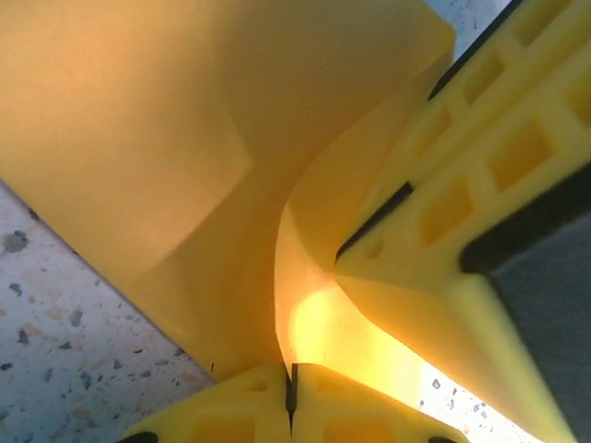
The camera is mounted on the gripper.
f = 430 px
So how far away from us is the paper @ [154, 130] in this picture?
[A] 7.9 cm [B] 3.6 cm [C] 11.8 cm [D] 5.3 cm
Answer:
[A]
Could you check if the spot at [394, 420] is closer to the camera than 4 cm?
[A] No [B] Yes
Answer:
[A]
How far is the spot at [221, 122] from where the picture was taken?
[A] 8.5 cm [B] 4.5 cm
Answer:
[A]
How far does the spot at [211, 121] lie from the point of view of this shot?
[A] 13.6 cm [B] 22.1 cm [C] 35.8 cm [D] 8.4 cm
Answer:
[D]
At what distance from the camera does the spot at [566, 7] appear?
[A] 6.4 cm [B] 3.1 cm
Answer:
[A]
